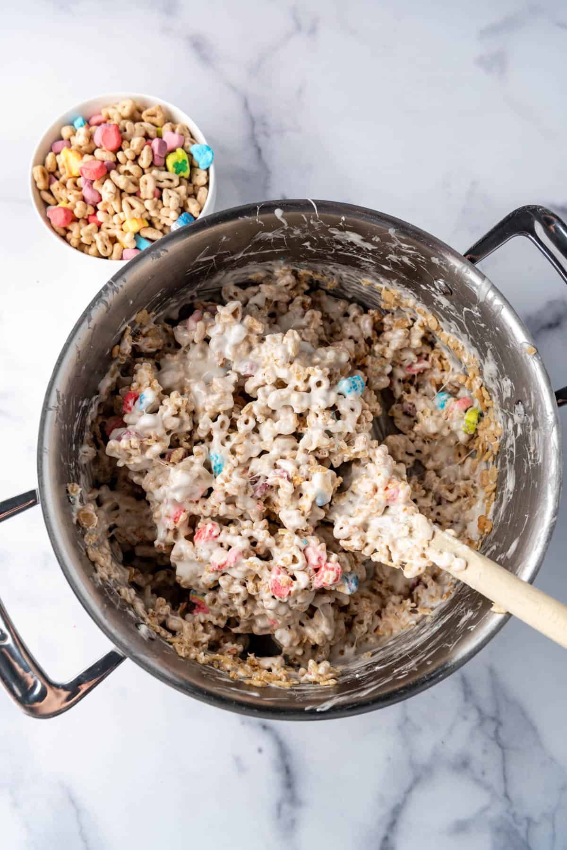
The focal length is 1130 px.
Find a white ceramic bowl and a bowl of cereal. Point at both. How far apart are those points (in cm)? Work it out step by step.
White ceramic bowl: at (86, 114), depth ≈ 71.3 cm
Bowl of cereal: at (122, 174), depth ≈ 70.3 cm
Difference in the image plane ≈ 4.7 cm
Depth difference = 71.3 − 70.3 = 1.0 cm
Total distance = √(difference in the image plane² + depth difference²) = √(4.7² + 1.0²) = 4.8 cm
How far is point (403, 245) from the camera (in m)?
0.626
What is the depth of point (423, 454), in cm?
68.4
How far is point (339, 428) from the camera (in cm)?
62.7
